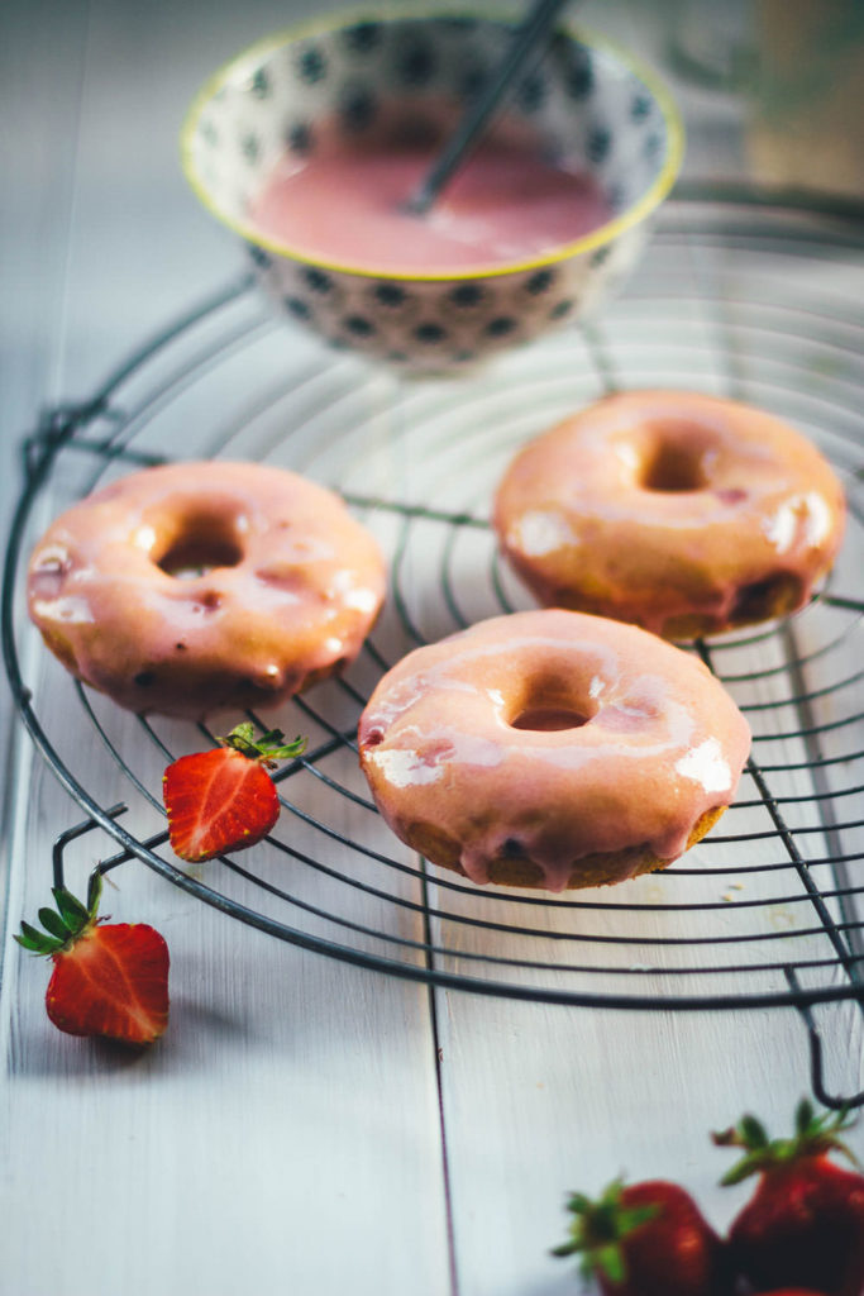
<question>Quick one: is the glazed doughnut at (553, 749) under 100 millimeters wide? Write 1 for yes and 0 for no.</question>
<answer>1</answer>
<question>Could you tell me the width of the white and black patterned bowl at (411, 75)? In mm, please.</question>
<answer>126 millimeters</answer>
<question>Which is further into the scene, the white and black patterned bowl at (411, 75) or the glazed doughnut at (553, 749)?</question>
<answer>the white and black patterned bowl</answer>
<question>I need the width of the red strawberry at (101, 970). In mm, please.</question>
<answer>26 millimeters</answer>
